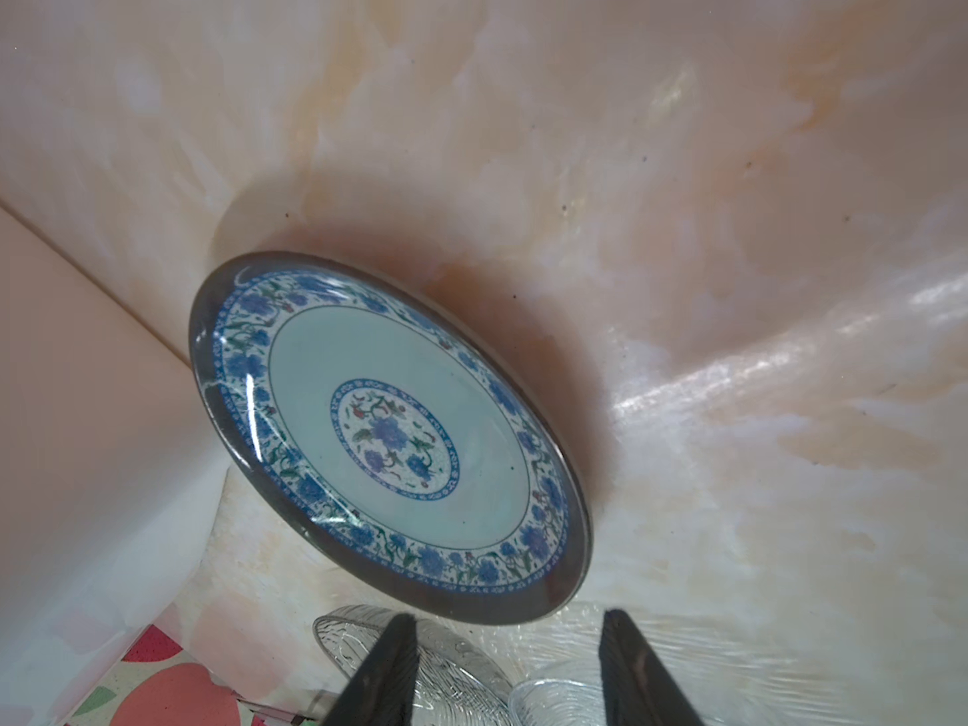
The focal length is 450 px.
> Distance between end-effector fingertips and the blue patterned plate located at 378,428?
86 millimetres.
